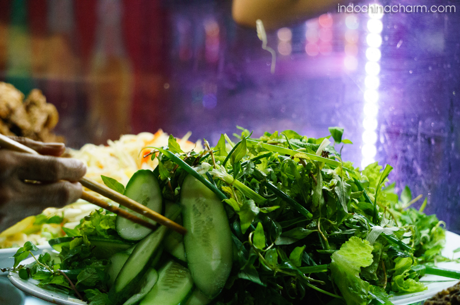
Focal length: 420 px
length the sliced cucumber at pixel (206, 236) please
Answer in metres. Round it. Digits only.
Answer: 0.09
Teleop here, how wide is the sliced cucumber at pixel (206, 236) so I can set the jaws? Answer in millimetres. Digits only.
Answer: 36
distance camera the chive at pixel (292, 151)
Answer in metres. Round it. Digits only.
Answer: 0.37
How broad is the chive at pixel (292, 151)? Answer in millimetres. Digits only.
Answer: 5
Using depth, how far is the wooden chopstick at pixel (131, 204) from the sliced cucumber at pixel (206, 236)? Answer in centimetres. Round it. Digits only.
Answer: 6
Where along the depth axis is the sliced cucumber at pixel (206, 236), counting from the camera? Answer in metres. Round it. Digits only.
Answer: 0.32
